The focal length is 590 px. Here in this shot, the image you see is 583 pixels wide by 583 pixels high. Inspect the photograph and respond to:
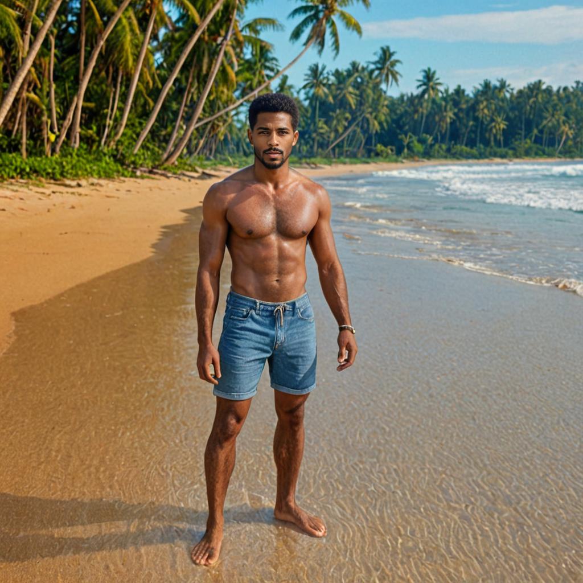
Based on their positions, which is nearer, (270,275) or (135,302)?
(270,275)

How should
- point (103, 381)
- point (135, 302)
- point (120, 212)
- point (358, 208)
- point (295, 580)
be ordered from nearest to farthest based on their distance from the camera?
point (295, 580)
point (103, 381)
point (135, 302)
point (120, 212)
point (358, 208)

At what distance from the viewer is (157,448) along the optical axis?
2.99 metres

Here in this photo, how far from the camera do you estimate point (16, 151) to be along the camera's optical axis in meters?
18.9

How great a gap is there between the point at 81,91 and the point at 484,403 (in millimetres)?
18956

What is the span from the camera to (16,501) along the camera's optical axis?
2516 millimetres

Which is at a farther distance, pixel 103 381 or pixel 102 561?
pixel 103 381

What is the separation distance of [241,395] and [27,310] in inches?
146

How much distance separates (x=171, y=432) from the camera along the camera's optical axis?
10.4ft

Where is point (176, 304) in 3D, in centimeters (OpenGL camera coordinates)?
(-110, -12, -569)

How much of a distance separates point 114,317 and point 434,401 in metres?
2.89

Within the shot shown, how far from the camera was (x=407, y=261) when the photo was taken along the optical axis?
824 centimetres

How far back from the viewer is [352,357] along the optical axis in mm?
2438

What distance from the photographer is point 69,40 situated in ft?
72.2

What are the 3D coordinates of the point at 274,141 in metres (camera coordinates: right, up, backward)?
(-0.06, 0.56, -2.22)

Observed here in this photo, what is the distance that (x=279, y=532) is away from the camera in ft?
7.91

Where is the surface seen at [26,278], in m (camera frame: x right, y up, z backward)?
(-2.83, 0.14, -6.34)

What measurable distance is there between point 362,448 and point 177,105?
32.0 m

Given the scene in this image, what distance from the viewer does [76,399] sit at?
352cm

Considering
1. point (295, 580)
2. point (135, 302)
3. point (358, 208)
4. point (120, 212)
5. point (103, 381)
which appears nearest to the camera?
point (295, 580)

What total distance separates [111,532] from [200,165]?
32.9m

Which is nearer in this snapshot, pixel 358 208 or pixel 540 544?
pixel 540 544

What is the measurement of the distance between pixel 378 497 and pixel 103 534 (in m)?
1.17
